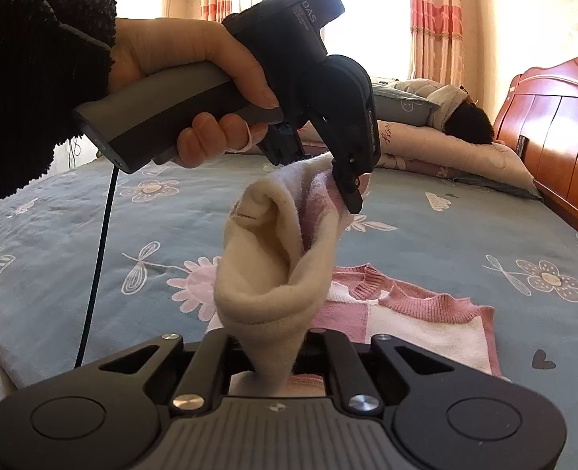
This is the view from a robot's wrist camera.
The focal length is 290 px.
Next, the distance between pixel (290, 46) and pixel (481, 72). (Unit: centimetres) Format: JSON -> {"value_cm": 264.8}
Depth estimate for pixel (481, 72), please. (Unit: centimetres) Format: JSON -> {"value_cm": 181.3}
So how far is pixel (480, 164) from pixel (438, 69) (centimetres)? Format: JSON -> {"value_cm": 165.0}
Tell me the distance between the camera and pixel (480, 164). (Unit: centimetres) Format: JSON -> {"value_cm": 86.1}
For this image, determine the depth of pixel (40, 135). (Unit: centimetres) Format: JSON -> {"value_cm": 9.8}
What is the distance between the camera and pixel (438, 69) (centimetres)? Format: JSON -> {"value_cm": 193.4}
